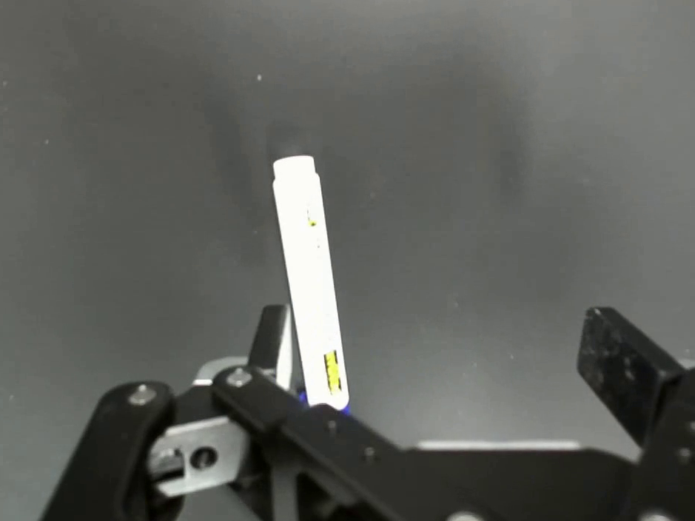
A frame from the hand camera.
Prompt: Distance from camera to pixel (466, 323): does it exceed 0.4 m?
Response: No

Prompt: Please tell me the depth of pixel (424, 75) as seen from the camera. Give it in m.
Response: 0.180 m

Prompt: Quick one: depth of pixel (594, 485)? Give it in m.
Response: 0.087 m

